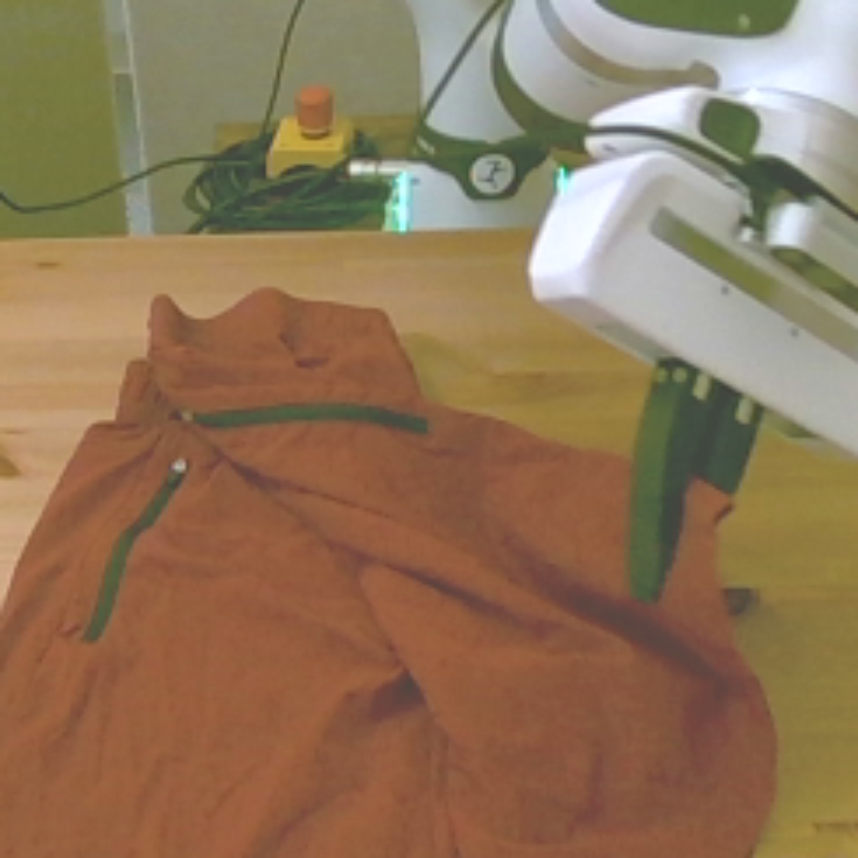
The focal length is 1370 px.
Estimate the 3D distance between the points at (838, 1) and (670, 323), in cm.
16.3
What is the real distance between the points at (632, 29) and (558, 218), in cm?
10.2
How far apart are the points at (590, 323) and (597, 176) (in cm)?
6.8
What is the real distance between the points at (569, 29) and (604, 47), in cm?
1.8
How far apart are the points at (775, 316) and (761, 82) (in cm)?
10.1
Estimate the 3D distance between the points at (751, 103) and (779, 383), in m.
0.121
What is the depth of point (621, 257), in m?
0.560
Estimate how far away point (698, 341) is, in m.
0.575
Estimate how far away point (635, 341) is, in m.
0.598
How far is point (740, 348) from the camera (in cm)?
58.5
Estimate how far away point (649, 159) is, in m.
0.560
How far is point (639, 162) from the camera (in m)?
0.559
